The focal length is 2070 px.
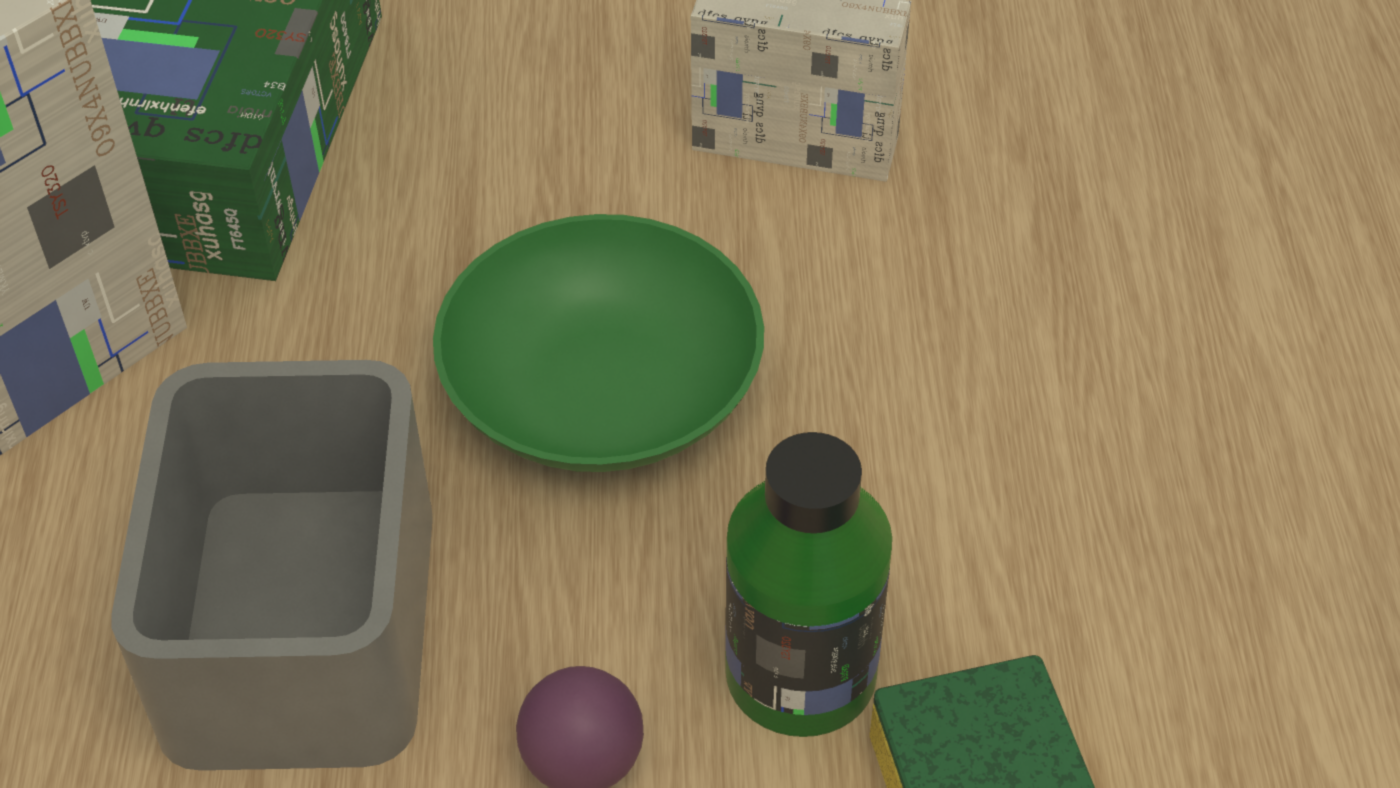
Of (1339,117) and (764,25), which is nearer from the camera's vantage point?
(764,25)

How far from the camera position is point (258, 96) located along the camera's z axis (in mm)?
831

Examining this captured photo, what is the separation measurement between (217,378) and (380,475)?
0.252 feet

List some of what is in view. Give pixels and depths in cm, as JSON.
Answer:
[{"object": "bowl", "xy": [598, 341], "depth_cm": 82.9}, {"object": "bottle", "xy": [806, 589], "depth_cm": 65.4}]

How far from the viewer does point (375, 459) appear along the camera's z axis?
76.8 centimetres

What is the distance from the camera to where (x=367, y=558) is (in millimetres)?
763

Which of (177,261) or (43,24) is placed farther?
(177,261)

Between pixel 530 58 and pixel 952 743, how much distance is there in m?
0.405

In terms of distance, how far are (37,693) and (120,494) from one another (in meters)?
0.088

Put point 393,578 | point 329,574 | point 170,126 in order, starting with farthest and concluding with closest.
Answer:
point 170,126, point 329,574, point 393,578

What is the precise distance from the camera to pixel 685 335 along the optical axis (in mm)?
827

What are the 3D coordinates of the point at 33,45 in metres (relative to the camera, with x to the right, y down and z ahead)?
(-0.225, -0.118, 0.700)

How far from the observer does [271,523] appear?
77.4 centimetres

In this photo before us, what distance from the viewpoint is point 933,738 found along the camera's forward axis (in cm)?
68.4

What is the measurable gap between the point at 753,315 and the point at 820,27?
0.127m

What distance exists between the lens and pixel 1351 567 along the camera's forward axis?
2.502 ft

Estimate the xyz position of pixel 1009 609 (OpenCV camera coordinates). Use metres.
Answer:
(0.112, 0.078, 0.752)

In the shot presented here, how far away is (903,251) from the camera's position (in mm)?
865
